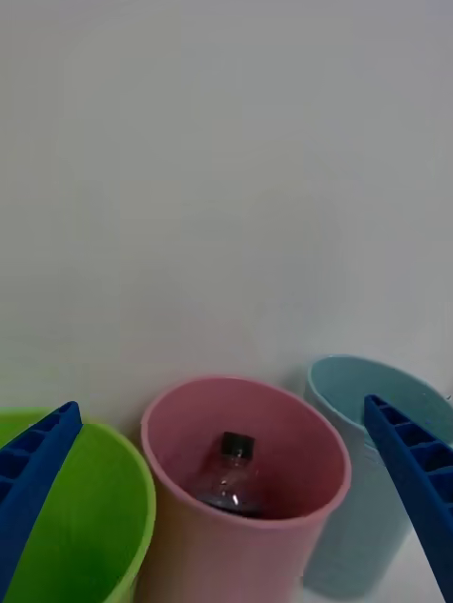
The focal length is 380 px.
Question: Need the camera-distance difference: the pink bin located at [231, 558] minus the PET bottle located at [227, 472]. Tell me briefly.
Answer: Roughly -13cm.

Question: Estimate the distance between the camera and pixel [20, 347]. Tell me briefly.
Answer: 28cm, roughly.

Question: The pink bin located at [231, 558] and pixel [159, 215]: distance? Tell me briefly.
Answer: They're about 25cm apart.

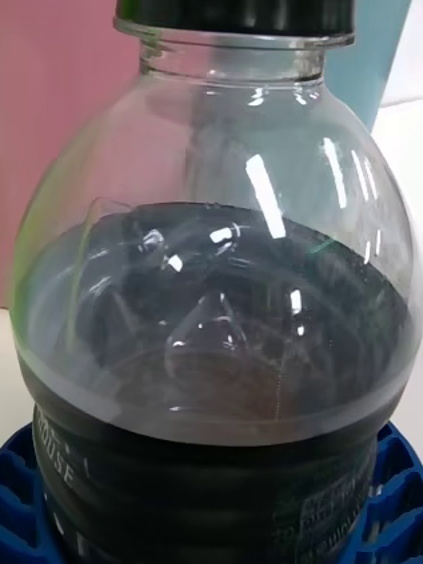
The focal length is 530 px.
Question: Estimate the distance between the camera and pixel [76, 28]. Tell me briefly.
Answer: 20cm, roughly.

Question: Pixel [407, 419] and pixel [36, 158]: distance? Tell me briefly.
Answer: They're about 21cm apart.

